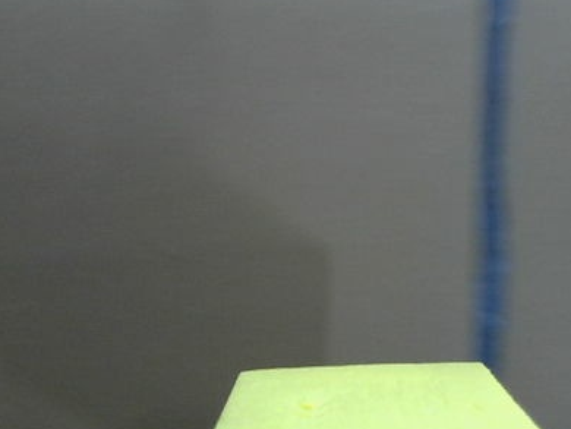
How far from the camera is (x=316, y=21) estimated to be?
21.2 cm

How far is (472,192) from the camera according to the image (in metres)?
0.22

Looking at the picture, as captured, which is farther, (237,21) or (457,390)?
(237,21)

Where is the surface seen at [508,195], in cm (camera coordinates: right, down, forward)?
(7.2, -0.6, 21.7)

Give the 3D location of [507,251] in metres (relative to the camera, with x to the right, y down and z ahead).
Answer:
(0.072, 0.012, 0.219)

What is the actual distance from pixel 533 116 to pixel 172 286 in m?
0.13

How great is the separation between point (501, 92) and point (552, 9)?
1.25 inches

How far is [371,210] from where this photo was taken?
8.55 inches

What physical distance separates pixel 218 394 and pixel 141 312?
0.04m

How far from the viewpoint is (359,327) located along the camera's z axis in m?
0.22

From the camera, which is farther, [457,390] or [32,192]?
[32,192]

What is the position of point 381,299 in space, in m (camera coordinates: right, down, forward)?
(0.031, 0.027, 0.220)

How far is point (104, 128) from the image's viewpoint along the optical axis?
0.21 m

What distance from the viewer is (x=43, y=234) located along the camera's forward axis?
217 millimetres

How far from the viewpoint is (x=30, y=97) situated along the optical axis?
8.38 inches

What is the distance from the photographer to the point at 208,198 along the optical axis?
0.710ft

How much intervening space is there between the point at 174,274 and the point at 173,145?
0.04 metres

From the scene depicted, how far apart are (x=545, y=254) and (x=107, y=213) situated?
0.462 ft

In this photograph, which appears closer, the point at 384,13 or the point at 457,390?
the point at 457,390

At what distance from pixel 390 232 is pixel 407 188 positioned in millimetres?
15

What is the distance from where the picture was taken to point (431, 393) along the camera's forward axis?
5.53 inches
